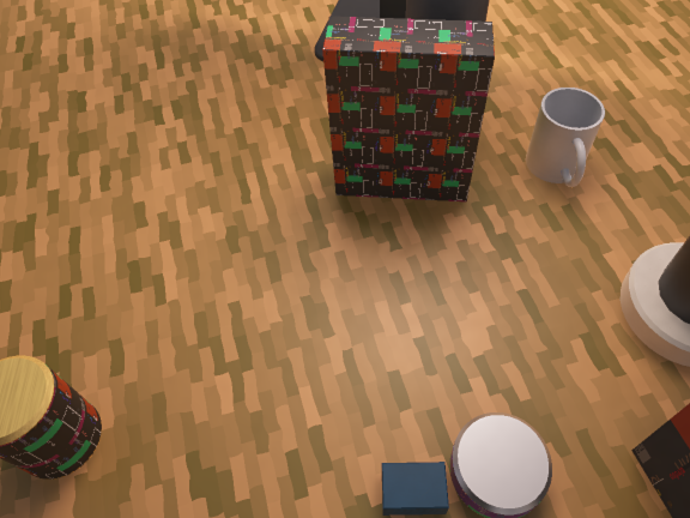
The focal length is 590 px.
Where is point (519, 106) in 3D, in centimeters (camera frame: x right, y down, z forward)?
(23.9, -20.9, 79.2)

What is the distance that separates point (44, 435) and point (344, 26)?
44.1 cm

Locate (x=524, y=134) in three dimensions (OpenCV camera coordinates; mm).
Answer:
(236, -163, 762)

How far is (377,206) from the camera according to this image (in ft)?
2.322

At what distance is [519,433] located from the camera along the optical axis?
519 mm

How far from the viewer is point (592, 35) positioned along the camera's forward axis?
34.18 inches

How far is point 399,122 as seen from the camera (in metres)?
0.608

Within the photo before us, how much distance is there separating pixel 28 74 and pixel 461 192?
65.4cm

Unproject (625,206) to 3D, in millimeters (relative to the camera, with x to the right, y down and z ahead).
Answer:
(336, -62, 691)

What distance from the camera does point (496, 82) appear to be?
2.690ft

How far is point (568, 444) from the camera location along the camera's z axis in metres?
0.546

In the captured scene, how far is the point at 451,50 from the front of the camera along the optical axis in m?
0.533

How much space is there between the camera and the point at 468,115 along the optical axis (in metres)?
0.589

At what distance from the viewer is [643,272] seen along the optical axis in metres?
0.600

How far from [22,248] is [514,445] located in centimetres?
57.8

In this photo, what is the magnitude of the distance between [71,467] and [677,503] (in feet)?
1.719
